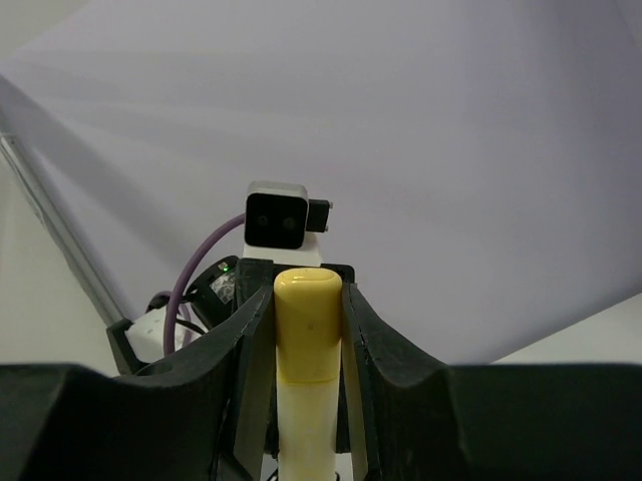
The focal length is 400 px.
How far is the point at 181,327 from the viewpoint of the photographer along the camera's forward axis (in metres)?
0.429

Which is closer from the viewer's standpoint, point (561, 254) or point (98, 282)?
point (561, 254)

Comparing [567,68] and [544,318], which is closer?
[567,68]

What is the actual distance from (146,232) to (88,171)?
0.528ft

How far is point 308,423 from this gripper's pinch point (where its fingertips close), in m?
0.055

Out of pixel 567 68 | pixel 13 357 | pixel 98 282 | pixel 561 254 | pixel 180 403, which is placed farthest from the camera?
pixel 13 357

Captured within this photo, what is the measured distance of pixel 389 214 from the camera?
72.1 cm

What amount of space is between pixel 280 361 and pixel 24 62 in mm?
882

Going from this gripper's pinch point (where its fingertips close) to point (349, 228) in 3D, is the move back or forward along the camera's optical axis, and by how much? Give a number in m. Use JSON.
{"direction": "forward", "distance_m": 0.584}

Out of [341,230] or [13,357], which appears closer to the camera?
[341,230]

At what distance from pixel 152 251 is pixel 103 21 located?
0.424 metres

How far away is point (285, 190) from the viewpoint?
0.891ft

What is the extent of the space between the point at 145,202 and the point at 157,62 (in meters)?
0.257

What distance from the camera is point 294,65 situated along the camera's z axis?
0.687 metres

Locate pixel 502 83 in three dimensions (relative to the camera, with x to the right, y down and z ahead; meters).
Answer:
(0.303, -0.270, 0.664)

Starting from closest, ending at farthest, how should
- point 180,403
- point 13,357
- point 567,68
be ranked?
point 180,403, point 567,68, point 13,357

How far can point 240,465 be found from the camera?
7.8 cm

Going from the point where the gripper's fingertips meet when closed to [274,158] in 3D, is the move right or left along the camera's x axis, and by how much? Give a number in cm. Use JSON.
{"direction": "left", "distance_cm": 8.3}

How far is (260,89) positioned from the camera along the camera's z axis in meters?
0.700

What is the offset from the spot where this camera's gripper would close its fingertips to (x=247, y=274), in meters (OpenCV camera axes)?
(-0.041, -0.001, 0.092)

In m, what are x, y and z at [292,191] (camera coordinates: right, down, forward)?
(-0.021, -0.035, 0.273)

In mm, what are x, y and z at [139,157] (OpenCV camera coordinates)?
(-345, -161, 743)

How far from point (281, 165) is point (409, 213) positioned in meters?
0.249

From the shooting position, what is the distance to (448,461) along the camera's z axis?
0.033 meters

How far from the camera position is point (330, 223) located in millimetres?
734

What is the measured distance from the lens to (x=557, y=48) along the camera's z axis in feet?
2.122

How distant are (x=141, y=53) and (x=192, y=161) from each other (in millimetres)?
210
